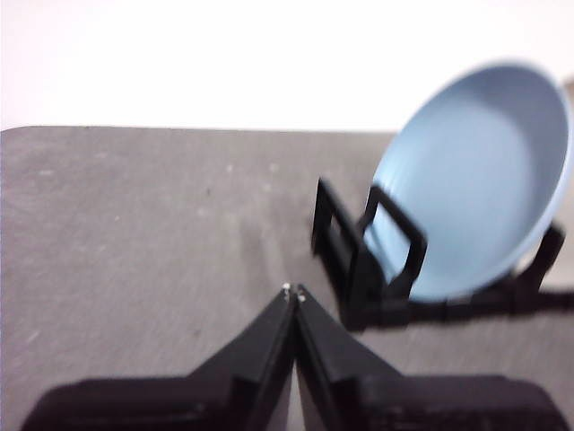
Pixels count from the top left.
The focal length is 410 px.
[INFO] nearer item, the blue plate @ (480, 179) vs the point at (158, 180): blue plate @ (480, 179)
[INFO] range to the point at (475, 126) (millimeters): 364
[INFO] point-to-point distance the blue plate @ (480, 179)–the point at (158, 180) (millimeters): 390
